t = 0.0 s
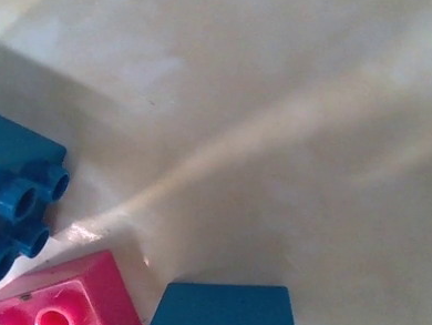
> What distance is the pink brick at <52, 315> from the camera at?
9.8 centimetres
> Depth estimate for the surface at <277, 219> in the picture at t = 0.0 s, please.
11.0 centimetres
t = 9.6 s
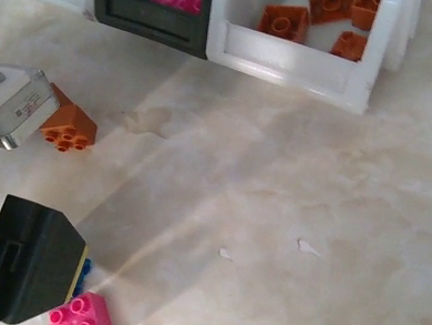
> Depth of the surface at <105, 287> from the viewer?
29.3 centimetres
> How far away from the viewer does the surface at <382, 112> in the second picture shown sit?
29.6 centimetres
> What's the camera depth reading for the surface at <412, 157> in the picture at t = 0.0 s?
10.4 centimetres
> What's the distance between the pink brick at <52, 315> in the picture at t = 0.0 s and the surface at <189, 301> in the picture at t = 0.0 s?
3.2 centimetres
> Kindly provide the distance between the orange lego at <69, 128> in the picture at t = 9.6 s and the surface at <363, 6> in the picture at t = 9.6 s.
23.2 centimetres
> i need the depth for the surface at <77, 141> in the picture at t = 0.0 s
11.3 centimetres
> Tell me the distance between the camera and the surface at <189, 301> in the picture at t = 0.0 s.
10.2 centimetres
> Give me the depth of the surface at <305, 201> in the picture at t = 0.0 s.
10.8 centimetres
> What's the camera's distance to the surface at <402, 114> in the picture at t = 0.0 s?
10.3 centimetres
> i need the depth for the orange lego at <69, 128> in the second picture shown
33.2 centimetres
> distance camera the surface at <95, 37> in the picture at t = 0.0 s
10.8 centimetres
